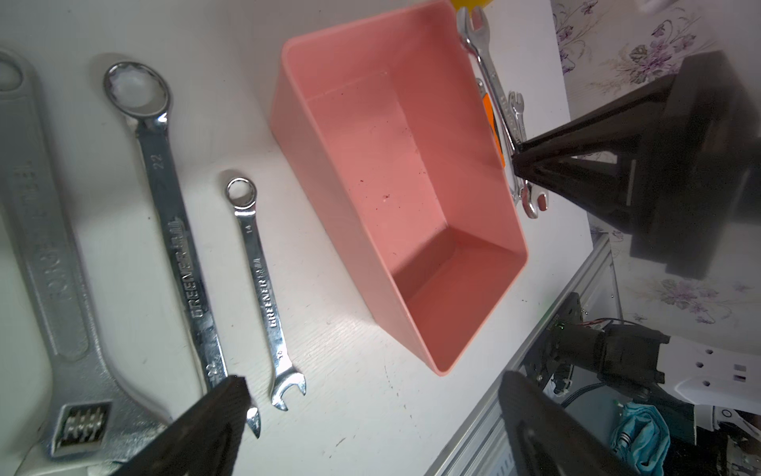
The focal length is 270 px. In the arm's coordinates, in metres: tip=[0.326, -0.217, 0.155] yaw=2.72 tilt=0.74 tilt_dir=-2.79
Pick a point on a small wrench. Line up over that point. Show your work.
Small wrench: pixel (286, 377)
Where the gripper would land: (279, 305)
Error right in the picture ≈ 0.006 m
Error up in the picture ≈ -0.054 m
Picture right, in the arm's axes = (cos(yaw), sin(yaw)) = (cos(2.72), sin(2.72)) = (-0.912, 0.409)
Picture up, in the arm's axes = (-sin(yaw), cos(yaw)) = (-0.409, -0.912)
Move = error right × picture right + error up × picture up = 0.006 × (-0.912, 0.409) + (-0.054) × (-0.409, -0.912) = (0.017, 0.052) m
Target = tip + move = (0.326, -0.217) + (0.017, 0.052) = (0.343, -0.165) m
Length of the move = √(0.017² + 0.052²) = 0.055 m
Lined up already (within 0.02 m)? 0.055 ≥ 0.02, so no
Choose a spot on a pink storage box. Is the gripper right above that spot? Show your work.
Pink storage box: pixel (381, 129)
Where the gripper would land: (279, 305)
Error right in the picture ≈ 0.099 m
Error up in the picture ≈ 0.154 m
Picture right, in the arm's axes = (cos(yaw), sin(yaw)) = (cos(2.72), sin(2.72)) = (-0.912, 0.409)
Picture up, in the arm's axes = (-sin(yaw), cos(yaw)) = (-0.409, -0.912)
Move = error right × picture right + error up × picture up = 0.099 × (-0.912, 0.409) + 0.154 × (-0.409, -0.912) = (-0.153, -0.100) m
Target = tip + move = (0.326, -0.217) + (-0.153, -0.100) = (0.173, -0.317) m
Length of the move = √((-0.153)² + (-0.100)²) = 0.183 m
Lined up (within 0.02 m)? 0.183 ≥ 0.02, so no
